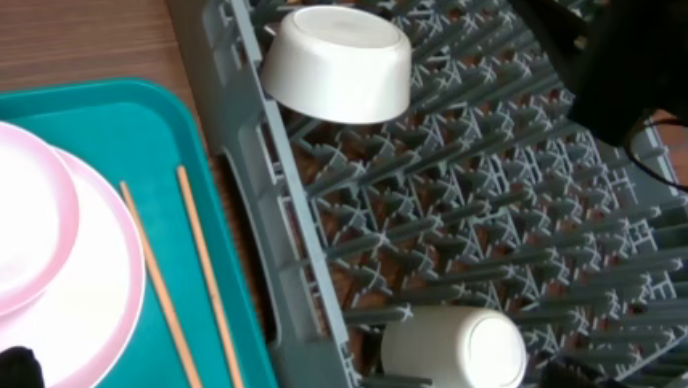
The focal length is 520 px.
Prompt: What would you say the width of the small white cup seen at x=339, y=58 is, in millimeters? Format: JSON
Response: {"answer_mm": 109}

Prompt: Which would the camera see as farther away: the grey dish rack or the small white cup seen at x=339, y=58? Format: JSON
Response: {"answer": "grey dish rack"}

